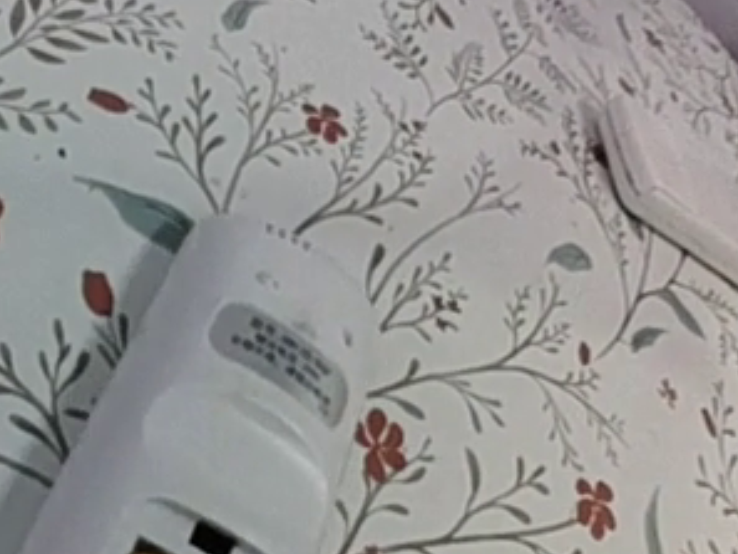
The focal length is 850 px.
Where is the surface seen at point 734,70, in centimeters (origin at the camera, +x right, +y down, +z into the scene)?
(26.3, -14.7, 56.1)

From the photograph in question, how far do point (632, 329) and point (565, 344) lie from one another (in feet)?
0.142

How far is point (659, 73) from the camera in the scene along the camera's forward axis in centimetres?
43.1

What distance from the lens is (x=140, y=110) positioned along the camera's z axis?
0.592ft

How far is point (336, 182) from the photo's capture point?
8.26 inches

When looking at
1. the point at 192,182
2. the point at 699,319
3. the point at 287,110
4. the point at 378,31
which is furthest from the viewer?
the point at 699,319

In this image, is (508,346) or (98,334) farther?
(508,346)

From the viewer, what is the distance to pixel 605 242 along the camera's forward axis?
0.940ft

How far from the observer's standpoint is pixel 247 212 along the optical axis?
0.185m

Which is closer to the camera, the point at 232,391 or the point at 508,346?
the point at 232,391

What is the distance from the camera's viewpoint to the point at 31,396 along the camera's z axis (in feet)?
0.431

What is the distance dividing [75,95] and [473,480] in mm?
122

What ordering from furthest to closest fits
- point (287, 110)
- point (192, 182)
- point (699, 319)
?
point (699, 319) → point (287, 110) → point (192, 182)

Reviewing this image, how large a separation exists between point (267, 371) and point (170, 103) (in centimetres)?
7.9

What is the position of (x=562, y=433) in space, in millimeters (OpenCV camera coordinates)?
(52, 40, 219)

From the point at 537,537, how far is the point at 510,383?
40 millimetres

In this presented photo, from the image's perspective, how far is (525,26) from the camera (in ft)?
1.121

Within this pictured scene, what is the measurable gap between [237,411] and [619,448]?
14.1cm

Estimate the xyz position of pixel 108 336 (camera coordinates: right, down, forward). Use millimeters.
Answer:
(-47, 11, 147)

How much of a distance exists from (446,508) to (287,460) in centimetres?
5.9

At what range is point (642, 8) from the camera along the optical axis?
1.578 ft

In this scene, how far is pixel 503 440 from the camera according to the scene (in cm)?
20.1
